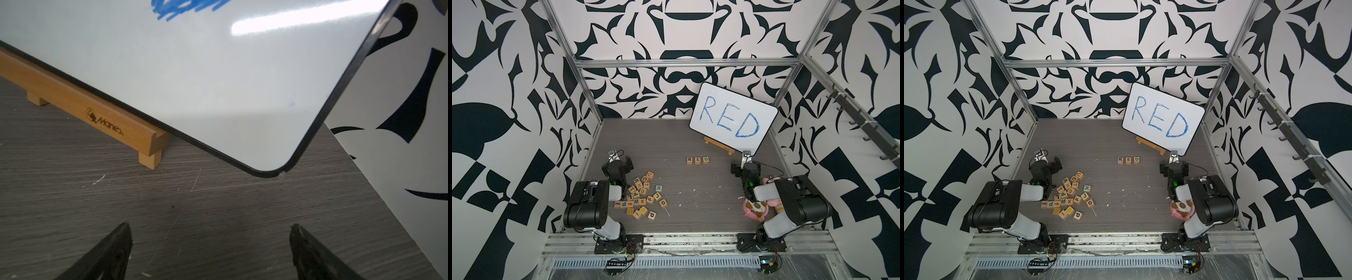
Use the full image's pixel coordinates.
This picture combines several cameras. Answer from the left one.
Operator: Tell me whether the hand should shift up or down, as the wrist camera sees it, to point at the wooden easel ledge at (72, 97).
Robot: up
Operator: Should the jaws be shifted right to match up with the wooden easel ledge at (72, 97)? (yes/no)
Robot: no
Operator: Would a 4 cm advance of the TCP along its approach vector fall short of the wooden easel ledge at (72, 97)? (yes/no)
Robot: yes
